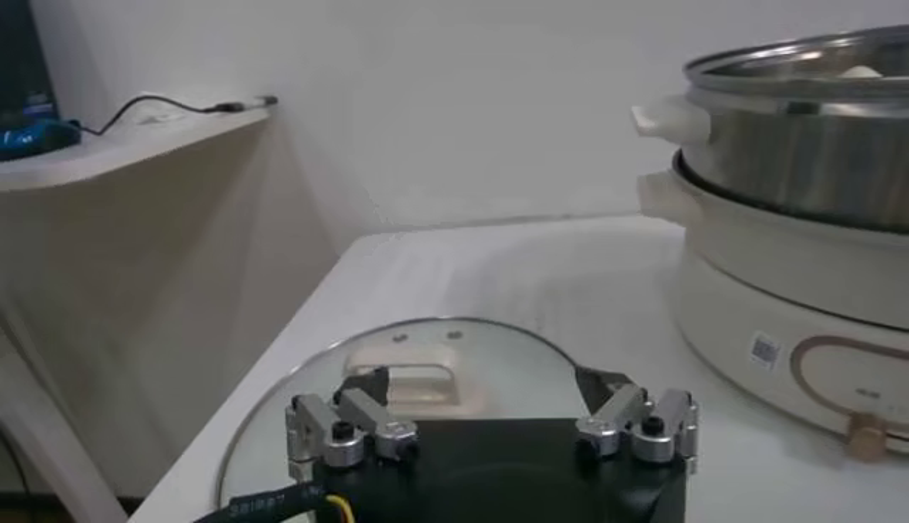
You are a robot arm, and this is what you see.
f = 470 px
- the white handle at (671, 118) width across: 4.8 cm.
